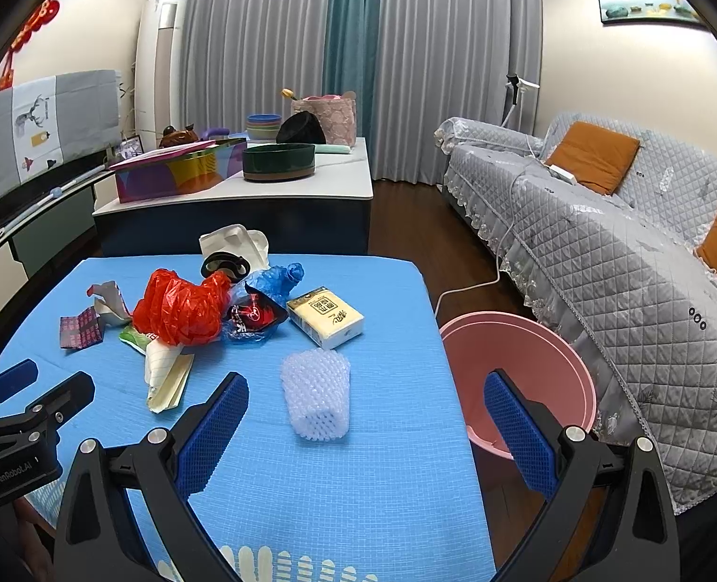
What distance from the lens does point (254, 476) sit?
17.9 centimetres

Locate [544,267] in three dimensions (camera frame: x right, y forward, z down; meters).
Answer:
(0.525, 0.696, -0.068)

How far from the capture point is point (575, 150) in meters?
1.048

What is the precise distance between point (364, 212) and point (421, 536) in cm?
40.8

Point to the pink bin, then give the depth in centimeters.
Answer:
[517,363], 41.8 centimeters

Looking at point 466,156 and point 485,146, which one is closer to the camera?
point 466,156

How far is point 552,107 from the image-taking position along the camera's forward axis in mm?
1486

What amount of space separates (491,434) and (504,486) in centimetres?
11.7

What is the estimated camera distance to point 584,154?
988mm

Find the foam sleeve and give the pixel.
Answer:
[317, 394]

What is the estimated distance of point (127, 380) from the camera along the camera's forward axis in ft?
0.755

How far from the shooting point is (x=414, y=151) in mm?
2047

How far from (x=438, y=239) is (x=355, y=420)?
1.216m

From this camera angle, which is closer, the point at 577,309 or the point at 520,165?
the point at 577,309

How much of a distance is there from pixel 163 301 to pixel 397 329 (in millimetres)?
249

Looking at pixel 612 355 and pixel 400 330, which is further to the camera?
pixel 612 355

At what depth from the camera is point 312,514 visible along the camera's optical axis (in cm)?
15.9

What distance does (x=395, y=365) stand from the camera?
0.283 m

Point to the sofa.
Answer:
(626,250)

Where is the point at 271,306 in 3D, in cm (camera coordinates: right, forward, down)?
(-9.5, 30.7, 1.7)
